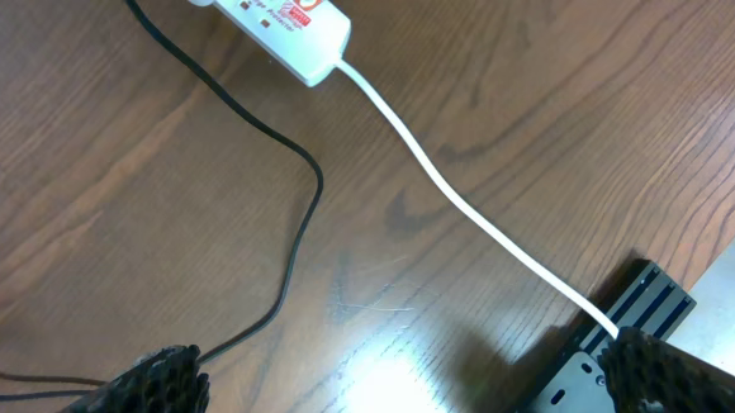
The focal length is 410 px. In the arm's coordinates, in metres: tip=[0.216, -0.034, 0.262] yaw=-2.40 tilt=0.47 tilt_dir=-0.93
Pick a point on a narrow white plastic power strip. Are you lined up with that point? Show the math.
Narrow white plastic power strip: at (345, 67)
Going straight down, the gripper lands at: (375, 278)
Offset right in the picture: about -0.029 m
Offset up in the picture: about 0.182 m
Picture right, in the arm's axes = (cos(yaw), sin(yaw)) = (cos(-2.40), sin(-2.40)) = (-0.737, -0.675)
Picture up, in the arm's axes = (-sin(yaw), cos(yaw)) = (0.675, -0.737)
Move = offset right * picture right + offset up * picture up = -0.029 * (-0.737, -0.675) + 0.182 * (0.675, -0.737) = (0.144, -0.115) m
New position = tip + move = (0.216, -0.034) + (0.144, -0.115) = (0.360, -0.149) m
Distance to move = sqrt(0.144^2 + (-0.115)^2) = 0.184 m
Lined up (within 0.02 m)? 0.184 >= 0.02, so no
